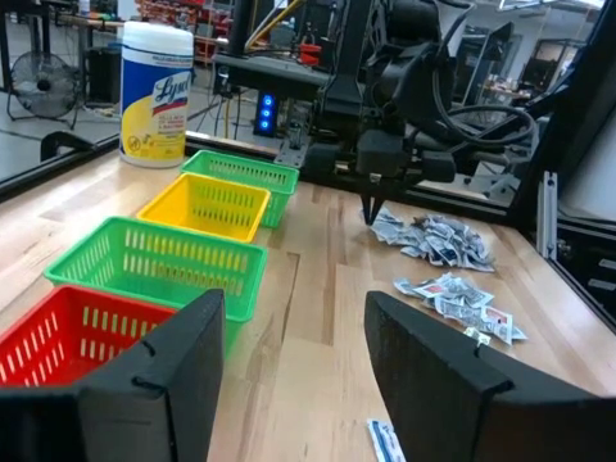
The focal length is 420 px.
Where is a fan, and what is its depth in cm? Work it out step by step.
Pixel: (44, 77)
Edges: (13, 85), (76, 85)
Size in pixels = 76 − 13 = 63 px
True size ≈ 49.3 cm
Depth = focal length × true size / size in pixels = 420 × 49.3 / 63 = 328.7 cm
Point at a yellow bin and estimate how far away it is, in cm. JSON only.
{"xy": [212, 205], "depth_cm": 49.9}
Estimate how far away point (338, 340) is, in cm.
32.0
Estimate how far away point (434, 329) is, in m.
0.081
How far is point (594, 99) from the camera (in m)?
0.608
